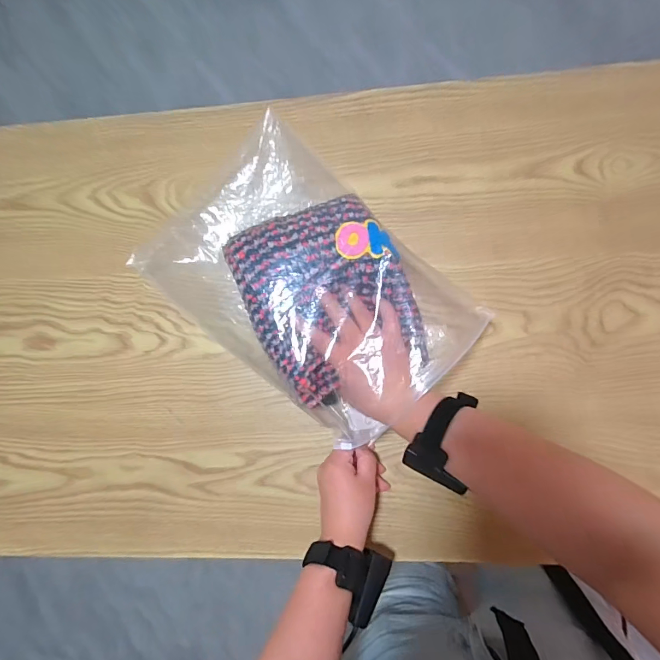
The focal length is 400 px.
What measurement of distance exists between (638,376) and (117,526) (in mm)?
658

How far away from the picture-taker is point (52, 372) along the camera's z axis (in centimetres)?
53.1

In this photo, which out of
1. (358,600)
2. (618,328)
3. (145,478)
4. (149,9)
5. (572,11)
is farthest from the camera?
(149,9)

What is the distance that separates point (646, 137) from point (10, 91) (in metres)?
2.013

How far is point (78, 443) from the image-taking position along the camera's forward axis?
1.706 ft

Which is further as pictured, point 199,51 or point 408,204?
point 199,51

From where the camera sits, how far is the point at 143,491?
513mm

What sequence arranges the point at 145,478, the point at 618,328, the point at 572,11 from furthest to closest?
1. the point at 572,11
2. the point at 145,478
3. the point at 618,328

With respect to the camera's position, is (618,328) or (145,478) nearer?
(618,328)

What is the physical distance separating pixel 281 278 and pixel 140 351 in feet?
0.785

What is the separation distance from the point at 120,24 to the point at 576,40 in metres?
1.584

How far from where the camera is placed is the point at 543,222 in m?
0.484

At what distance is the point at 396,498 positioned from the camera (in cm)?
47.7

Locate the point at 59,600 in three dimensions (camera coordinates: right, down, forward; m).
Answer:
(-0.870, 0.870, 1.275)

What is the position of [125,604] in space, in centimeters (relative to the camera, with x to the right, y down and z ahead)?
(-64.7, 87.1, 125.8)

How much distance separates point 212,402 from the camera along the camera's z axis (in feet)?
1.704

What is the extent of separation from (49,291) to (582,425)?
70.4cm

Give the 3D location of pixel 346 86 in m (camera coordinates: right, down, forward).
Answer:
(0.056, -0.842, 1.369)

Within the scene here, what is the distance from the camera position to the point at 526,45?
128.6 cm

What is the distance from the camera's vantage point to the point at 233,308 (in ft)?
1.697

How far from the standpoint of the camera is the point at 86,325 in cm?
53.7

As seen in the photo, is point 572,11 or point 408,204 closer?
point 408,204

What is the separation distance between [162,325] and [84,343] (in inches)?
4.25
